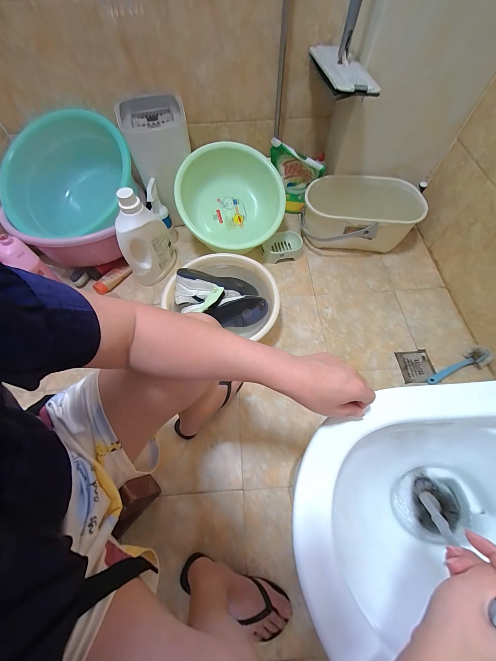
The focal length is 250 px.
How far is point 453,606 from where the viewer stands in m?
0.216

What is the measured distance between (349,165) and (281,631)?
1.304 meters

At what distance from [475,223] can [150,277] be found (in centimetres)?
104.6

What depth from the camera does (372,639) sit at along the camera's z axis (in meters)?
0.260

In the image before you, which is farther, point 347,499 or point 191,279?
point 191,279

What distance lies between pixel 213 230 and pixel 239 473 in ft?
2.807

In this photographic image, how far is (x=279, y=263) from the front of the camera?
3.205 ft

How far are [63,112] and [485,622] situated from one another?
1.248m

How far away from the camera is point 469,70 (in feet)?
2.242

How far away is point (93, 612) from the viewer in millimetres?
308

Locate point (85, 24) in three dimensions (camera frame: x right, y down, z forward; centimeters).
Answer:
(-42.8, -80.4, 66.2)

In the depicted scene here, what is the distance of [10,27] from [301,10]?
0.740 metres

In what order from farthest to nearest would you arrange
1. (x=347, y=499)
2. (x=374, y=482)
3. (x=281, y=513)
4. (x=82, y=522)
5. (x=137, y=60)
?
(x=137, y=60)
(x=281, y=513)
(x=374, y=482)
(x=347, y=499)
(x=82, y=522)

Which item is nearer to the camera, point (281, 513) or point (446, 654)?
point (446, 654)

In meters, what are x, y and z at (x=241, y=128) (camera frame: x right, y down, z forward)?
(-0.025, -0.755, 0.938)

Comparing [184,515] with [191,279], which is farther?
[191,279]

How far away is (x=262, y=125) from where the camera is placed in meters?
0.931

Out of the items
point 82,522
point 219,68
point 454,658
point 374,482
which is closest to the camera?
point 454,658

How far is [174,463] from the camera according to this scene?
2.214 feet

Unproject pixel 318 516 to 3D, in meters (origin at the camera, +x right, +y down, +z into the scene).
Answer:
(0.087, 0.228, 0.311)

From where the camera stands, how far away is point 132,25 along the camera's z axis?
59.0 cm

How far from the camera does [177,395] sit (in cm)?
38.1

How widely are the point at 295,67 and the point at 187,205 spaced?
0.549m
